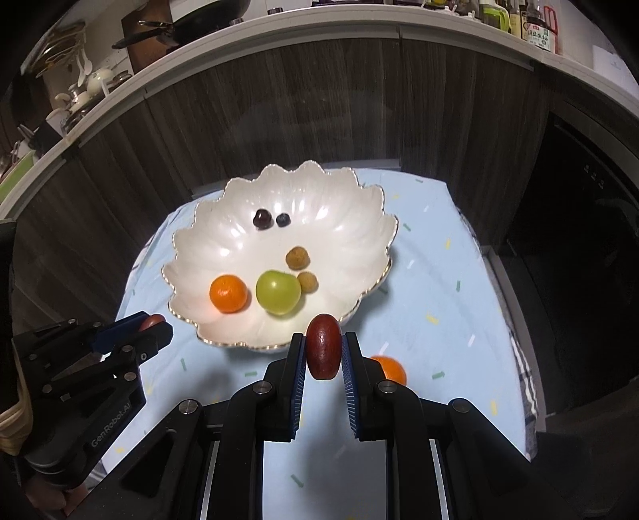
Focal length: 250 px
the point at (258, 244) distance from viewpoint (centimeters)	34.9
camera-nearest of the point at (315, 265) and the point at (381, 261)	point at (381, 261)
lens-to-point at (489, 174) distance (centimeters)	54.0
